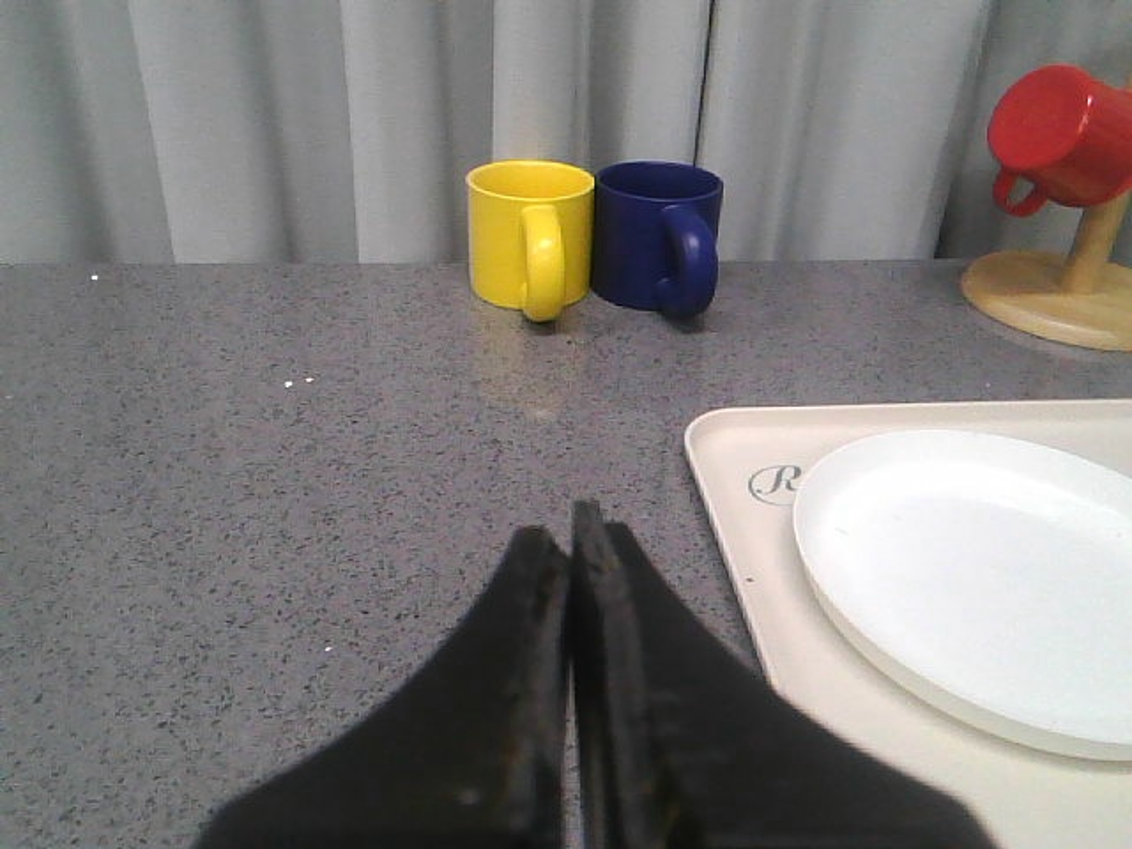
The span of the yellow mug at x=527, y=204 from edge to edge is 8cm.
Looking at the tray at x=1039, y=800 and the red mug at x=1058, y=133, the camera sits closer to the tray.
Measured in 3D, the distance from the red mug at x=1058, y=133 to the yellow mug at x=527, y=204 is 32cm.
